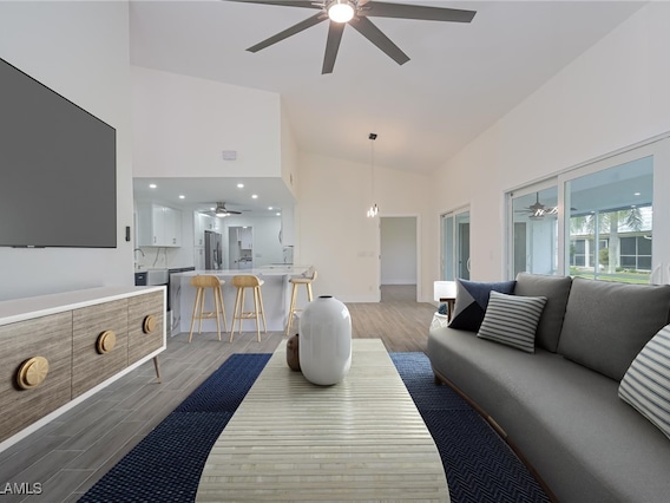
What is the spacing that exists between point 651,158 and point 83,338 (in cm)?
394

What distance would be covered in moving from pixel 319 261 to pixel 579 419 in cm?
628

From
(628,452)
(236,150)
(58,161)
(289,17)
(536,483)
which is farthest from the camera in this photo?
(236,150)

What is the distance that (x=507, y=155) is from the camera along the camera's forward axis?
4.07 meters

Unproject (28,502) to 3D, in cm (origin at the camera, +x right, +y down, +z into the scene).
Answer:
(-142, 117, 151)

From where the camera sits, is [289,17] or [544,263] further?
[544,263]

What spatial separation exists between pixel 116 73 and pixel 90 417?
2.77m

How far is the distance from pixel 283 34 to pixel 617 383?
9.95ft

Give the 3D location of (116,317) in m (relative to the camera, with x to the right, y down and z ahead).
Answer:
(-1.45, 0.43, 2.14)

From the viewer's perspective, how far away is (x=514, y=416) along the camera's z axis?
1.55 meters

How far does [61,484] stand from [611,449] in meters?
2.44

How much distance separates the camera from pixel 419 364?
320 centimetres

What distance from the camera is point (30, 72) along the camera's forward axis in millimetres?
2039

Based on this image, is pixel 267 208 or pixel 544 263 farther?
pixel 267 208

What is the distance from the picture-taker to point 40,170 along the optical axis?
1.98m

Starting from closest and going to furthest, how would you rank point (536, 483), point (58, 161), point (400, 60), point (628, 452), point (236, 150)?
point (628, 452), point (536, 483), point (58, 161), point (400, 60), point (236, 150)

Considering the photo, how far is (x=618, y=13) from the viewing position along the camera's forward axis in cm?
233

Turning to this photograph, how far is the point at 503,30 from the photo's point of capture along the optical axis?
2.66 meters

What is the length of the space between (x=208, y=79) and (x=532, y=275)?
4.59 m

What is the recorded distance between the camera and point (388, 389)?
154 centimetres

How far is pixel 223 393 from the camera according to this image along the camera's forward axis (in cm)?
261

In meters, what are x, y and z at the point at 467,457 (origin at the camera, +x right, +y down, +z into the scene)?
(0.74, 1.15, 1.78)
